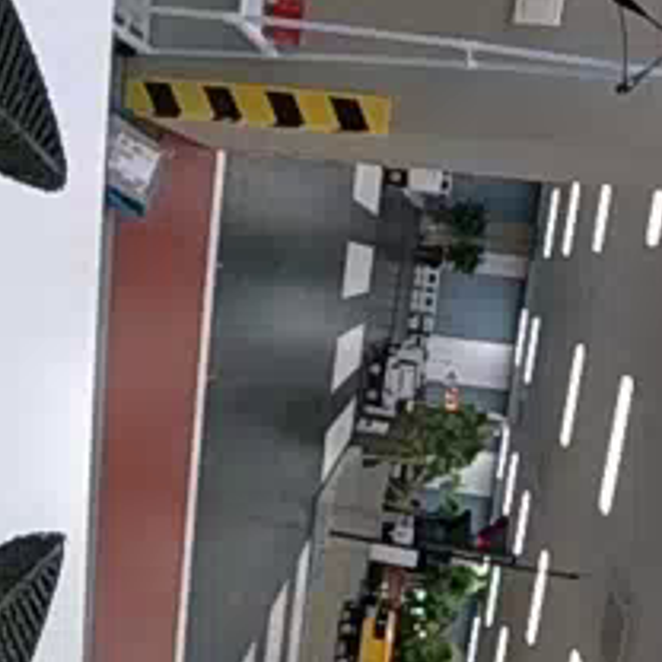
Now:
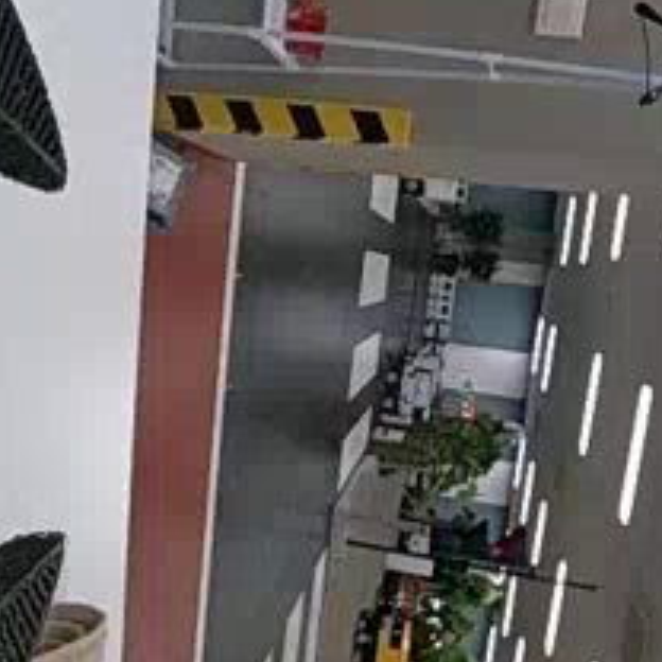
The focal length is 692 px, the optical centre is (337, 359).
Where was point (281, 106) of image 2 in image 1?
[259, 93]
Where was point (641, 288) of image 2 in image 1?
[623, 279]
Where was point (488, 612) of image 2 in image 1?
[471, 602]
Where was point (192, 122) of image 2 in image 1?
[170, 109]
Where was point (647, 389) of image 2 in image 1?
[628, 381]
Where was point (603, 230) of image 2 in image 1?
[585, 222]
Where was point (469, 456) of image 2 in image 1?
[452, 447]
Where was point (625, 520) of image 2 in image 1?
[606, 509]
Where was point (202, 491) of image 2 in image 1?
[183, 482]
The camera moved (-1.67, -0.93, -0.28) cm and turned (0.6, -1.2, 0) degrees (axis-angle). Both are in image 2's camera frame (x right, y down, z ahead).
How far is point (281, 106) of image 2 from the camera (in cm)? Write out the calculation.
In image 1: (259, 93)
Lens distortion: small
Without the rotation = (259, 93) rotated by (-0.6, 1.2, 0) degrees = (274, 102)
Parallax in x = 274 − 281 = -7 px, too small to triangulate
Depth ≈ 198.3 cm
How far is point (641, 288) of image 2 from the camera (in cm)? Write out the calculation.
In image 1: (623, 279)
Lens distortion: small
Without the rotation = (623, 279) rotated by (-0.6, 1.2, 0) degrees = (640, 286)
Parallax in y = 286 − 288 = -2 px, too small to triangulate
Depth ≈ 683.7 cm
